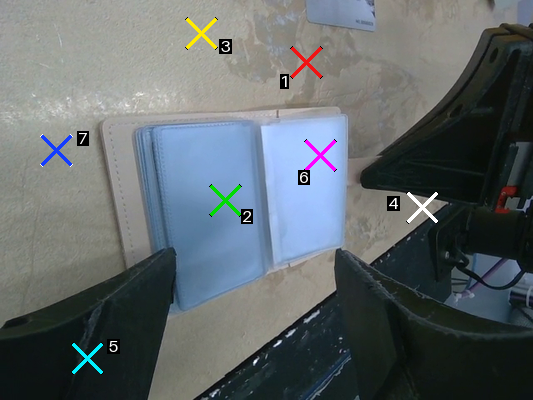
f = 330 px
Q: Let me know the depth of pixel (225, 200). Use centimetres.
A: 17.8 cm.
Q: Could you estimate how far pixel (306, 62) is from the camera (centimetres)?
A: 22.2 cm.
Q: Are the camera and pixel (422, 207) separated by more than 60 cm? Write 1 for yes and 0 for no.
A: 0
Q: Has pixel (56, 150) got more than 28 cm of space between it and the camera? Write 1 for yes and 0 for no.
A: 0
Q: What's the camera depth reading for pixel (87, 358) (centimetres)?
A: 7.5 cm.
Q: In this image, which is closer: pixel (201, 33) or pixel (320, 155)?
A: Pixel (201, 33).
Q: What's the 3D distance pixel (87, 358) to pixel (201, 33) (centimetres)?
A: 15.8 cm.
